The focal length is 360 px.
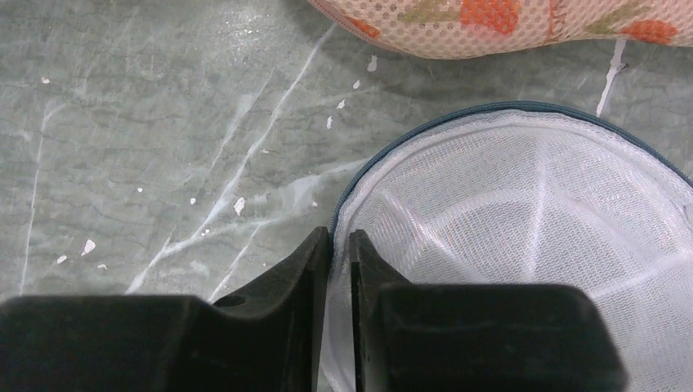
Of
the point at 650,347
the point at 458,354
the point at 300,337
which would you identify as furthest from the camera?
the point at 650,347

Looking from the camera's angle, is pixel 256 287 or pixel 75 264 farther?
pixel 75 264

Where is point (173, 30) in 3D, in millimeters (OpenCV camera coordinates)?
(-75, -69, 148)

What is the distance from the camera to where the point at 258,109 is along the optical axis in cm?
15.0

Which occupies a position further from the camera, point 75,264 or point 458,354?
point 75,264

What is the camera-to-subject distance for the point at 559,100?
15.4cm

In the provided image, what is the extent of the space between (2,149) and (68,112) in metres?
0.032

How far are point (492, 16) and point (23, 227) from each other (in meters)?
0.204

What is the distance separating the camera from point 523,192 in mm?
146

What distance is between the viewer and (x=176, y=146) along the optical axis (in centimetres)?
15.0

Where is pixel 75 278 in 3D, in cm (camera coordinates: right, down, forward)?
(-12.0, 3.6, 15.2)

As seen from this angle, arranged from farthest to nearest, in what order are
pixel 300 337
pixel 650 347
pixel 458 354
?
pixel 650 347
pixel 300 337
pixel 458 354

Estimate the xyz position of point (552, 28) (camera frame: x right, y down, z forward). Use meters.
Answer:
(0.070, -0.058, 0.123)

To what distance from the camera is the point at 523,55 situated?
0.152m

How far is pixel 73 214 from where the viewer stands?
15.0 cm

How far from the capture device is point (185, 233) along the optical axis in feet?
0.498

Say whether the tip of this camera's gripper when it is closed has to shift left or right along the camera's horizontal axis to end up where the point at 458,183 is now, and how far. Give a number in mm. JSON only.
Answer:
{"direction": "right", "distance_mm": 49}

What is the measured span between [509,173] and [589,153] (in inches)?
1.30

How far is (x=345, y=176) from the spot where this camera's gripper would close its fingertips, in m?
0.027

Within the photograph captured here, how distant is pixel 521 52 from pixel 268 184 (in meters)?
0.123

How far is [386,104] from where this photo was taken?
0.152 metres

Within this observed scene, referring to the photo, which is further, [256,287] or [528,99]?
[528,99]

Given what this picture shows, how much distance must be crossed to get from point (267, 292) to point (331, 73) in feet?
0.335

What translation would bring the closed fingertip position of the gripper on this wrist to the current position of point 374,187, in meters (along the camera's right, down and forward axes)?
(0.015, -0.022, -0.002)

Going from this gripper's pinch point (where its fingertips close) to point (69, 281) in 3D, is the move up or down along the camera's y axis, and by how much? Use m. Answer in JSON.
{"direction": "down", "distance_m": 0.019}

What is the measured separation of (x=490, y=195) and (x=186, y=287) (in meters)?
0.135

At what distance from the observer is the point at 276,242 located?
153 mm
